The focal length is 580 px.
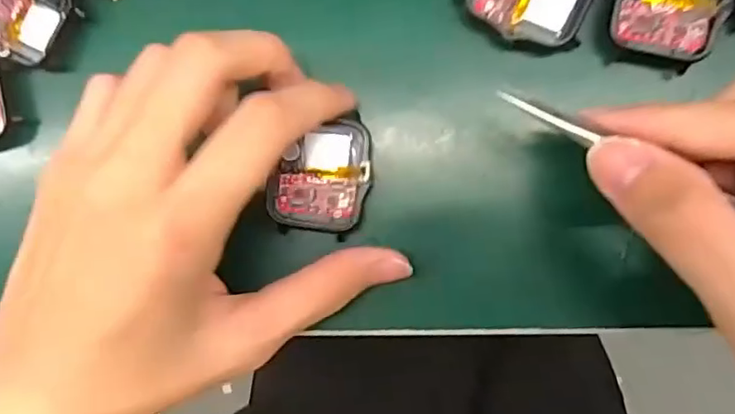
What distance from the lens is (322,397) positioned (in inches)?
15.69

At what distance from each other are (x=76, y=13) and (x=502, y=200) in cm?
18.8

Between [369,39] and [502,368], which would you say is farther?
[502,368]

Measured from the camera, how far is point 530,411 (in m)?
0.38

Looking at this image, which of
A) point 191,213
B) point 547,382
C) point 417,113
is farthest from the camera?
point 547,382

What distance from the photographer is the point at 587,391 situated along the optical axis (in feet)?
1.23

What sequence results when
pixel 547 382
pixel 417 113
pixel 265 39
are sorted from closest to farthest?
pixel 265 39 → pixel 417 113 → pixel 547 382

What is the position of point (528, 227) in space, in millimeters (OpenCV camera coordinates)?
(63, 8, 234)

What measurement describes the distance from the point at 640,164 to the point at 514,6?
0.270ft

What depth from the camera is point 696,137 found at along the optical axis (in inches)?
6.64

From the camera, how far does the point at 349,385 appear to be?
402 mm

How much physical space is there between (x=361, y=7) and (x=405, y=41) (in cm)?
2.4

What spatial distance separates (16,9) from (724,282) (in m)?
0.27

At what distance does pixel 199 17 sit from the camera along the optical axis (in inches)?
9.15

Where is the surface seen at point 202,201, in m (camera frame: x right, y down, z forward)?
(-0.050, -0.002, 0.170)

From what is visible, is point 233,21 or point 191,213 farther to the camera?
point 233,21

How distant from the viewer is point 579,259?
229 millimetres

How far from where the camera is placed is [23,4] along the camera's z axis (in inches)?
8.88

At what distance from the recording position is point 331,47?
240mm

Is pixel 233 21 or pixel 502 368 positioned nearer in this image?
pixel 233 21

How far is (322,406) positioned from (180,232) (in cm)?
26.4

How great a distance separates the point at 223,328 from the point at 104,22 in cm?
13.6

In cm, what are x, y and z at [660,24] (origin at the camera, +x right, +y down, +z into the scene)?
(10.5, -6.6, 21.4)
